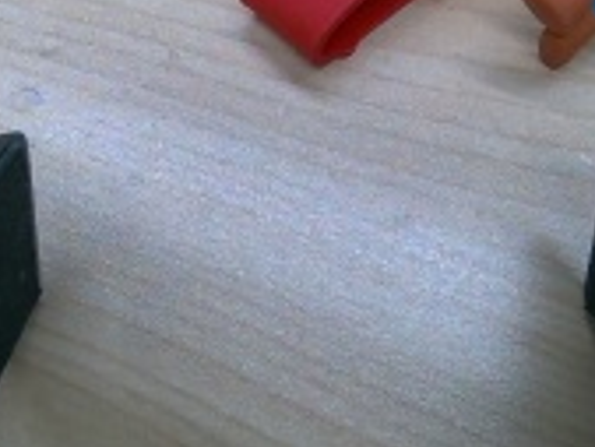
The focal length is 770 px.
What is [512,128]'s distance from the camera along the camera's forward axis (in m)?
0.117

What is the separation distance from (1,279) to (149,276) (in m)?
0.027

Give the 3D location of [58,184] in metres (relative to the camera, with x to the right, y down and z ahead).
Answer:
(-0.035, -0.006, 0.109)

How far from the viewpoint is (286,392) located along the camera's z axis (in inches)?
3.92

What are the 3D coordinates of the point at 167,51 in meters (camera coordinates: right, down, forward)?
(-0.021, -0.027, 0.119)

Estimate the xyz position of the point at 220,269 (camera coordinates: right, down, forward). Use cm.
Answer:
(-1.1, 0.6, 10.5)

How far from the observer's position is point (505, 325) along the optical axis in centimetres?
10.5

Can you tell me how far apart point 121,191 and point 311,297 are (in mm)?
31

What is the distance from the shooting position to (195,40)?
0.392 ft

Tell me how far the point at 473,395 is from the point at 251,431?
0.029 meters

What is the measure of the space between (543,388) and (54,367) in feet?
0.207

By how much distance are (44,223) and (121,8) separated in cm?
3.9

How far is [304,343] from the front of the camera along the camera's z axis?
4.02 inches

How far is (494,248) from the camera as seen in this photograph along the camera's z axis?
0.358 feet

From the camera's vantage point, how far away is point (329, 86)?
0.386ft

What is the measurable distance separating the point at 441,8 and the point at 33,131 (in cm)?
6.8

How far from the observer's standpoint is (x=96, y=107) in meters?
0.114

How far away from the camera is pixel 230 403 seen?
9.9 centimetres
